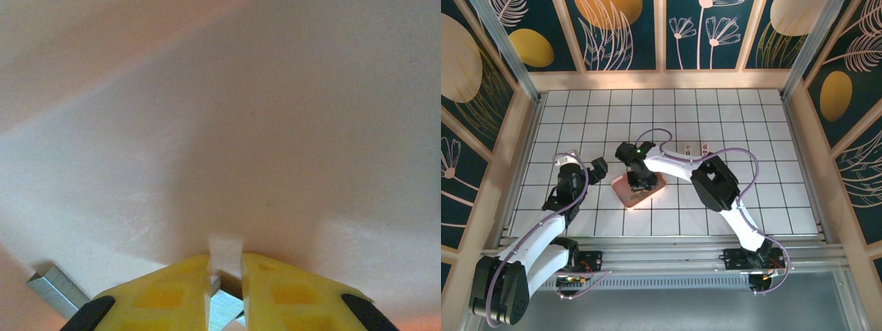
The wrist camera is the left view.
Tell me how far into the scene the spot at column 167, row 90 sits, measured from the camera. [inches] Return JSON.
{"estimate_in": 2.7}
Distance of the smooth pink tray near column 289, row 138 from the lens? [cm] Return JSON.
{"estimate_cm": 7.0}
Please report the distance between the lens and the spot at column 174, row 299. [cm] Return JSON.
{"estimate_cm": 7.0}
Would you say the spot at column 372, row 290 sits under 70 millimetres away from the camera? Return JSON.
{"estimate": false}
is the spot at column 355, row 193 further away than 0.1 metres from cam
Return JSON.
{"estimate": false}
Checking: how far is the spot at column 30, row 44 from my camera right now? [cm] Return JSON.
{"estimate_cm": 7.0}
